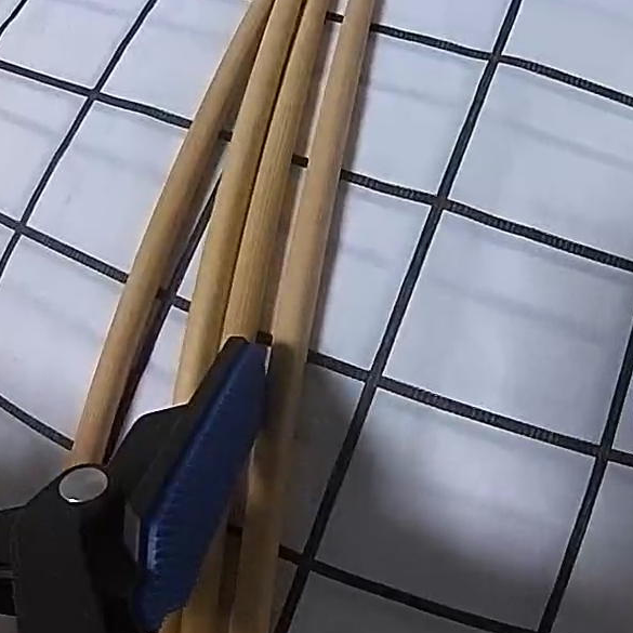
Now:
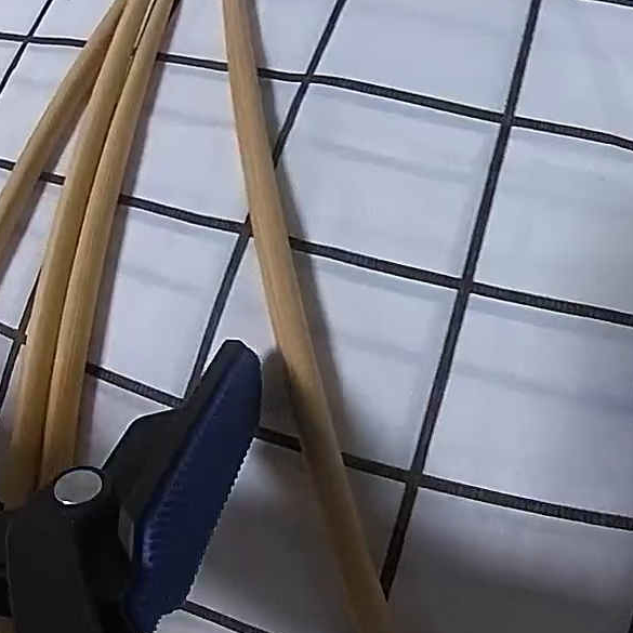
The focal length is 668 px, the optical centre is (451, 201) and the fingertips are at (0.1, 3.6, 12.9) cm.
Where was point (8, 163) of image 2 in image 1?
[155, 111]
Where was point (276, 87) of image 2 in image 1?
[456, 61]
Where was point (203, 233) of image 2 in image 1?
[396, 203]
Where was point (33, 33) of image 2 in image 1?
out of view
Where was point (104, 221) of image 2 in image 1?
[278, 181]
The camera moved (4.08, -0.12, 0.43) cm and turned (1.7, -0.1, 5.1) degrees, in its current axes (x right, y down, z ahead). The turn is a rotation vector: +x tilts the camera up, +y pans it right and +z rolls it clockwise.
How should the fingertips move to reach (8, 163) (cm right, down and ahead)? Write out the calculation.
In image 1: (155, 111)
Lens distortion: too large to triangulate
Depth ≈ 14.5 cm
Right of the camera ≈ -11.5 cm
Down from the camera ≈ -1.0 cm
Offset = (right, down, depth) - fingertips = (-11.5, -1.0, 14.5) - (0.1, 3.6, 12.9) = (-11.6, -4.6, 1.6) cm
Would the fingertips close on that exact spot? no
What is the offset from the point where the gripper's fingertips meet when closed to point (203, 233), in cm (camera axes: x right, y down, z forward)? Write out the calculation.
In image 1: (396, 203)
Lens distortion: small
Corrected for the turn = (396, 203) rotated by (-1.7, 0.1, -5.1) degrees = (398, 228)
Disparity in x = 398 - 203 = 195 px
Pixels from centre = 398 - 451 = -53 px
Depth = (focal length × move right - pixels from centre × move ahead) / disparity = (668 × 4.08 - (-53) × 0.43) / 195 = (2725.44 - (-22.79)) / 195 = 2748.23 / 195 = 14.1 cm
Right of the camera ≈ -5.5 cm
Down from the camera ≈ 0.7 cm
Offset = (right, down, depth) - fingertips = (-5.5, 0.7, 14.1) - (0.1, 3.6, 12.9) = (-5.6, -2.9, 1.2) cm
Would the fingertips close on that exact spot? no
